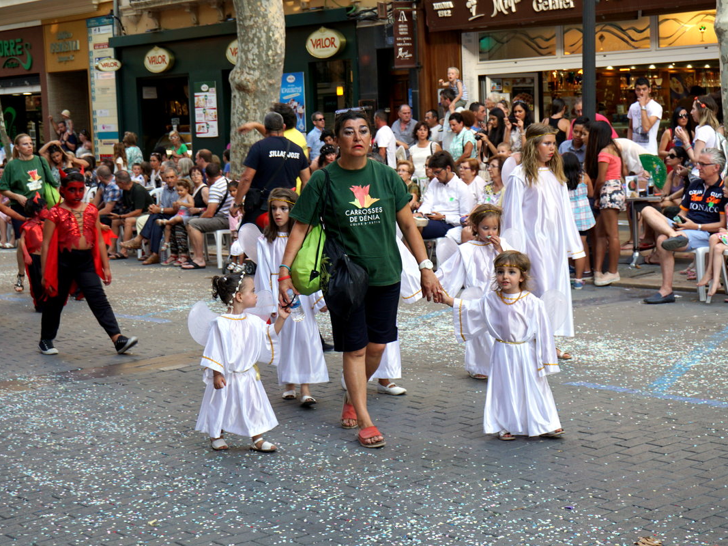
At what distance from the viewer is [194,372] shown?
26.7ft

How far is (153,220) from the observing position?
1598 centimetres

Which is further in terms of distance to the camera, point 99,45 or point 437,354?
point 99,45

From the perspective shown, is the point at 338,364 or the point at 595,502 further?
the point at 338,364

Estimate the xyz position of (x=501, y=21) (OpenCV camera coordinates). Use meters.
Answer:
(2.48, -4.52, 18.49)

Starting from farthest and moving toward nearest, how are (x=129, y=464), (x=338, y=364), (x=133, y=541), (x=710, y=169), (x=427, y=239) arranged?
(x=427, y=239) → (x=710, y=169) → (x=338, y=364) → (x=129, y=464) → (x=133, y=541)

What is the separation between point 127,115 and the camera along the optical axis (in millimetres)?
27284

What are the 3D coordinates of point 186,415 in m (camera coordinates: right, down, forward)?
(-1.18, 0.94, 6.85)

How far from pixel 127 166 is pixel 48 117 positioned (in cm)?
899

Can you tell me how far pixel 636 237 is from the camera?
12.7 meters

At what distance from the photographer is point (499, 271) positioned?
6.15 metres

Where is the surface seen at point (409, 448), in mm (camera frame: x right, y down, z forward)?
(262, 1003, 5900)

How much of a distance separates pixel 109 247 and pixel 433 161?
6.96m

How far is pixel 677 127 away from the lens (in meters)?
14.1

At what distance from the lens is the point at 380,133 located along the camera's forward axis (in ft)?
54.8

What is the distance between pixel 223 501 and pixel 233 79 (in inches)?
508

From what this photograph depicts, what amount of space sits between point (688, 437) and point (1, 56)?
96.2ft

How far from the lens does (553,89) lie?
1879cm

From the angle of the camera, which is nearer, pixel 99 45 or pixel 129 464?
pixel 129 464

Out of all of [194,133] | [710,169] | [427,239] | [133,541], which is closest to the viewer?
[133,541]

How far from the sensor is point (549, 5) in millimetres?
17656

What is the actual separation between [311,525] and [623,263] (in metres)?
9.14

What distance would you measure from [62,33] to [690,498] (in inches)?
1052
